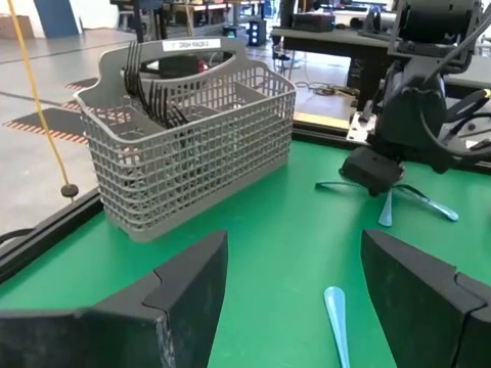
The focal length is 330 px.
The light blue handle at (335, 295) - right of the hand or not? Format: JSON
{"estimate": true}
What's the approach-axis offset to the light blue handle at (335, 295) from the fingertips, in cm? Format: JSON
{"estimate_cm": 18.4}
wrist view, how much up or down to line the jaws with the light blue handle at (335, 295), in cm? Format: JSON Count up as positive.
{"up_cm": -16.5}
